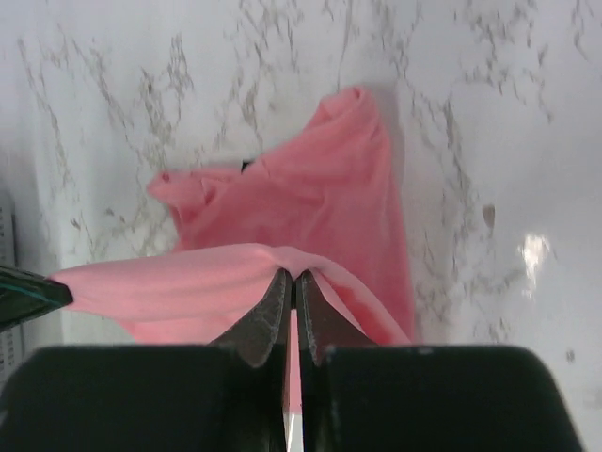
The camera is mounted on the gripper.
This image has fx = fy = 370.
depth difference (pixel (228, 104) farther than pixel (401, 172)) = 5.4 cm
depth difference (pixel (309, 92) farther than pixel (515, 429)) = 23.4 cm
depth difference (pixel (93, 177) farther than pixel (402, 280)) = 14.2 cm
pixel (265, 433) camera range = 6.1 cm
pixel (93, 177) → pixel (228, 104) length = 19.4 cm
